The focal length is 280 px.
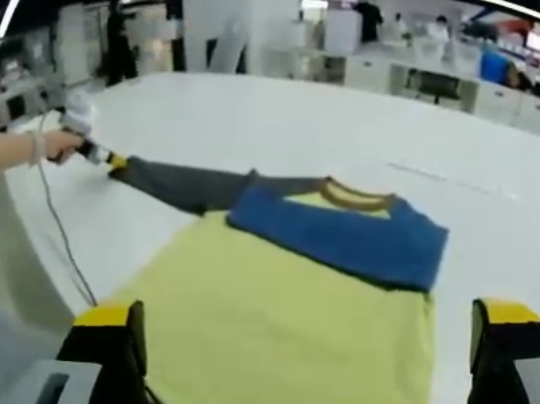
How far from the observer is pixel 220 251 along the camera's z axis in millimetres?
379

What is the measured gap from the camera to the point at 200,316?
297 mm

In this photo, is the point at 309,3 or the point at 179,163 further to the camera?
the point at 309,3

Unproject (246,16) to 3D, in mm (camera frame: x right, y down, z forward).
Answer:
(-291, -1840, 2419)

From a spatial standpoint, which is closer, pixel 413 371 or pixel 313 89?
pixel 413 371

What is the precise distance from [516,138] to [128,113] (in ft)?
4.63

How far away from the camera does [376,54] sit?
226.1 cm

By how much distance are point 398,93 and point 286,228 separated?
290.8cm

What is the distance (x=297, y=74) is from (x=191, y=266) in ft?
10.51

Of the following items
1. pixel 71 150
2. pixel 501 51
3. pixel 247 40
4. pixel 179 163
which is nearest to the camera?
pixel 71 150

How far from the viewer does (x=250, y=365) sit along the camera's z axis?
0.812 feet

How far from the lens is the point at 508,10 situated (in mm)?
3480

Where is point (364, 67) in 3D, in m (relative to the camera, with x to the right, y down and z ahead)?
(0.792, -1.152, 2.150)

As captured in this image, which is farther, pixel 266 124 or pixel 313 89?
pixel 313 89

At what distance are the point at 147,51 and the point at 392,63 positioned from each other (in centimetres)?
526.7

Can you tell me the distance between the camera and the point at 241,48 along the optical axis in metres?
1.45

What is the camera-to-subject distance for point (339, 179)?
52.1 centimetres

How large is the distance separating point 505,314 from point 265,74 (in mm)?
3147

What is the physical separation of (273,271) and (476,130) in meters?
0.83

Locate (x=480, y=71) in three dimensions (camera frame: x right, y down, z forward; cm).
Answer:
(173.8, -107.9, 171.8)

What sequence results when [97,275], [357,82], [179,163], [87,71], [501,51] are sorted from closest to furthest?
1. [97,275]
2. [179,163]
3. [357,82]
4. [501,51]
5. [87,71]

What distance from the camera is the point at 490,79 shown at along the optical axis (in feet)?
5.47

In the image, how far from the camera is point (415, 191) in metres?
0.47
